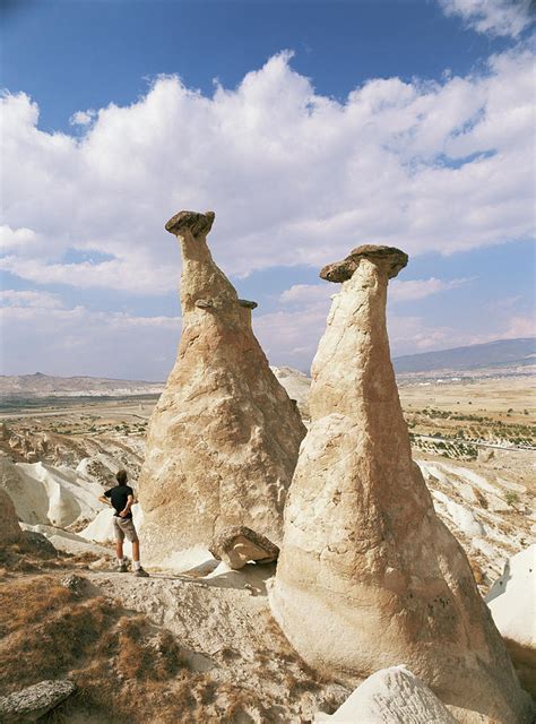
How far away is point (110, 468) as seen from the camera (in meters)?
27.6

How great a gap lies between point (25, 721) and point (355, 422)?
5.13 meters

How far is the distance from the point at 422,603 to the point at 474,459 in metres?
33.9

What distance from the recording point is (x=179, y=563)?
1012 cm

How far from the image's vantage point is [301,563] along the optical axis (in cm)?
714

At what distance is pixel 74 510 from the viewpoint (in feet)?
61.5

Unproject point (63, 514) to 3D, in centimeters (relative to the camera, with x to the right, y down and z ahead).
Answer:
(-779, 581, 1855)

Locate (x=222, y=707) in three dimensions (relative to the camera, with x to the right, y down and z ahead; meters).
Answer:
(-0.54, 4.10, 5.77)

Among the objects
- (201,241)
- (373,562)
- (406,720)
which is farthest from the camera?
(201,241)

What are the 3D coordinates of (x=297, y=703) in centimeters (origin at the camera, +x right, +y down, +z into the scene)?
(38, 435, 620)

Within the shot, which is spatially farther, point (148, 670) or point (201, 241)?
point (201, 241)

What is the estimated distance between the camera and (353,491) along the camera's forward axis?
6793 millimetres

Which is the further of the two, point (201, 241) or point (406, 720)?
point (201, 241)

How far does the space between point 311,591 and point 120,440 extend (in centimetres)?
3431

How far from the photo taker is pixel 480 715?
6.48 meters

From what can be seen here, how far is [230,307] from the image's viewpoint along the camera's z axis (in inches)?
488

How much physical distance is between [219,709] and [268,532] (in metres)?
4.53

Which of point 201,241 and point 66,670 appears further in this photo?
point 201,241

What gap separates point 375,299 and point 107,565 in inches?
265

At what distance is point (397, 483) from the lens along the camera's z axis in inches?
278

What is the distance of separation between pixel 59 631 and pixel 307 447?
4.11 meters

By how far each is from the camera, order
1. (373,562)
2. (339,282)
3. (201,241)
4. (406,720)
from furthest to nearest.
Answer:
1. (201,241)
2. (339,282)
3. (373,562)
4. (406,720)

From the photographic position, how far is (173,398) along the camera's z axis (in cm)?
1185
